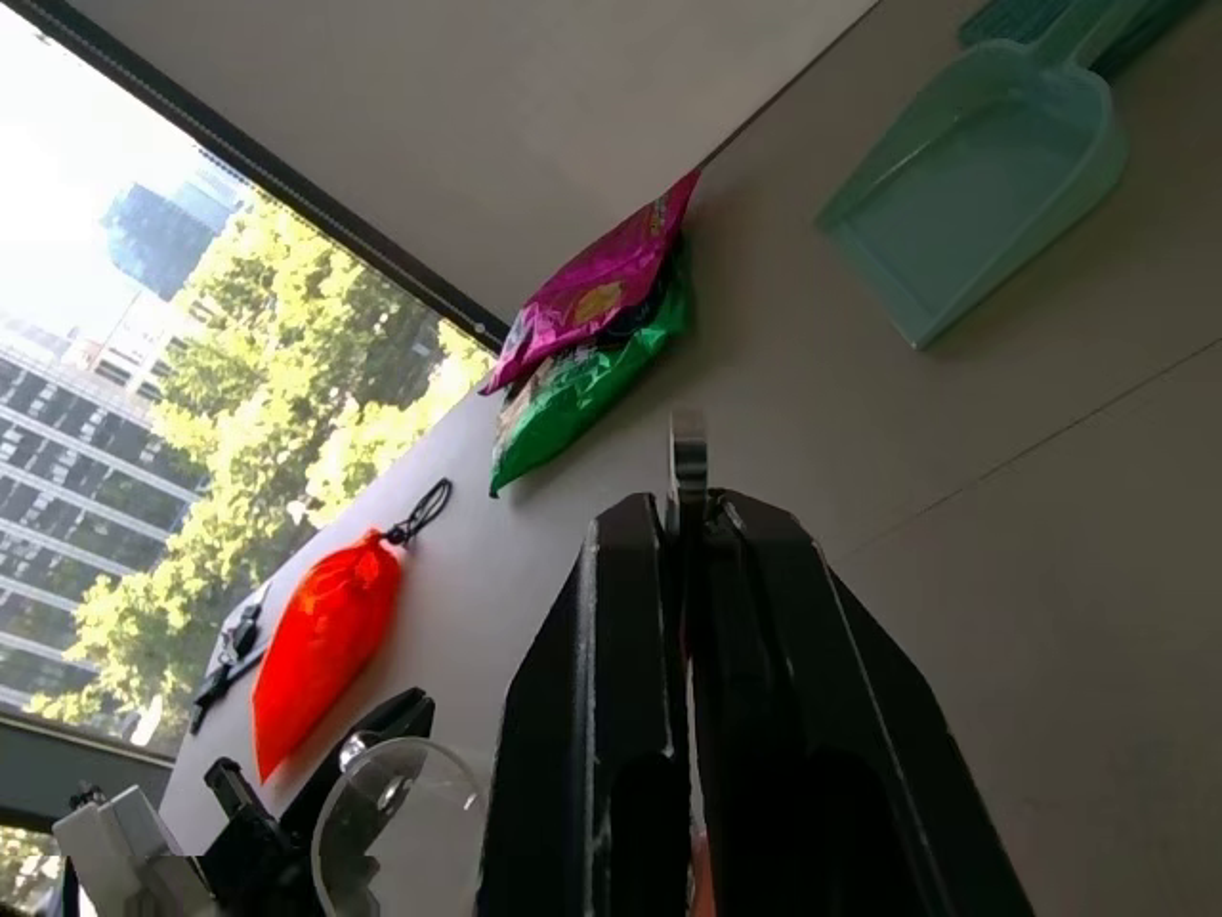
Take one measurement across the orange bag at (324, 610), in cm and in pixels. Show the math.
Physical size ≈ 7.9 cm
Edges: (294, 592), (378, 644)
Apparent size = √((378 - 294)² + (644 - 592)²) = 99 px
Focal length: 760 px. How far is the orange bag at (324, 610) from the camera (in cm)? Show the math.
Depth = focal length × physical size / apparent size = 760 × 7.9 / 99 = 60.6 cm
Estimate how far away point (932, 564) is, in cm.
28.7
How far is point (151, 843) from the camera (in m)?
0.256
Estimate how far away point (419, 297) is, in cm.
86.8
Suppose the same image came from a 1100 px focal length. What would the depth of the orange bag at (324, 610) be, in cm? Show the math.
Depth = focal length × physical size / apparent size = 1100 × 7.9 / 99 = 87.8 cm
